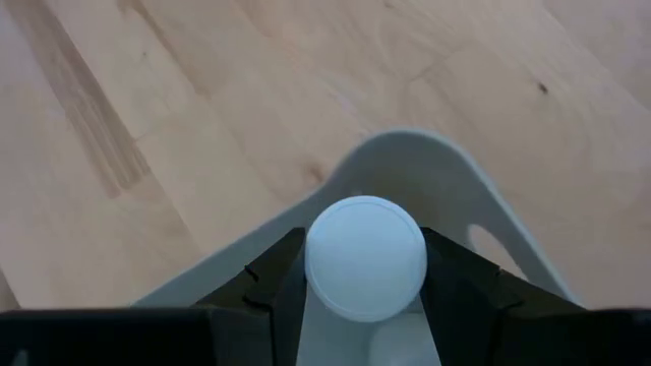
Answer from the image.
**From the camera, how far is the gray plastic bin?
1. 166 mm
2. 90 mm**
1

